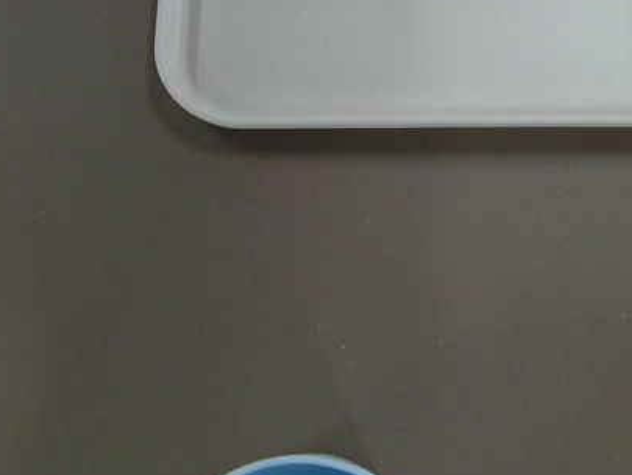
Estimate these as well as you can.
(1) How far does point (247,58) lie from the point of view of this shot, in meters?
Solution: 0.29 m.
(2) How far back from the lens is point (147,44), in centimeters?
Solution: 29 cm.
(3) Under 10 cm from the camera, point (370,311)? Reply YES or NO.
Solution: NO.
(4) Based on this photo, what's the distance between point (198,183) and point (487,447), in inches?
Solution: 6 in.
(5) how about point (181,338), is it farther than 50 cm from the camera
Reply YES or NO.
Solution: NO.
